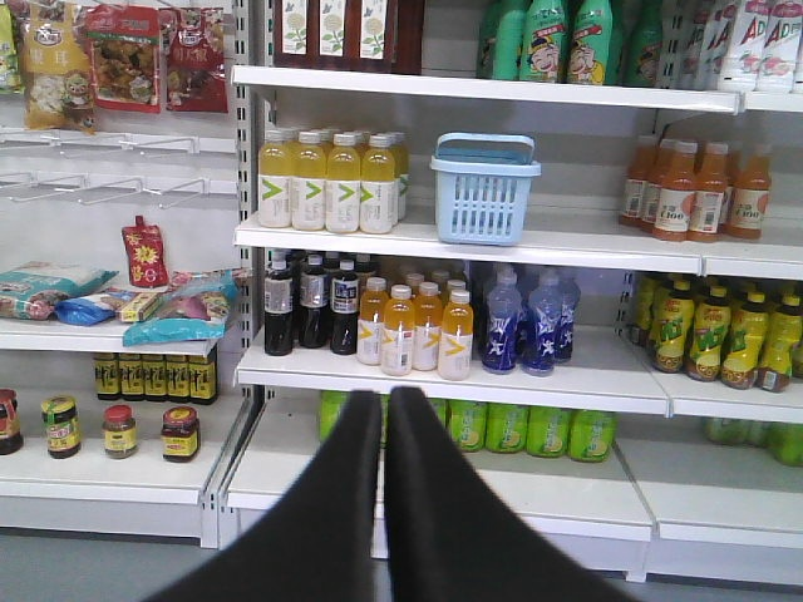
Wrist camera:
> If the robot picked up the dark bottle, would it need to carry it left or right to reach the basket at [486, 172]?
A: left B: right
B
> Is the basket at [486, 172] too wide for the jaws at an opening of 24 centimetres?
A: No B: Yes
A
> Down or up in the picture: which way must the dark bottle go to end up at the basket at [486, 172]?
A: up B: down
A
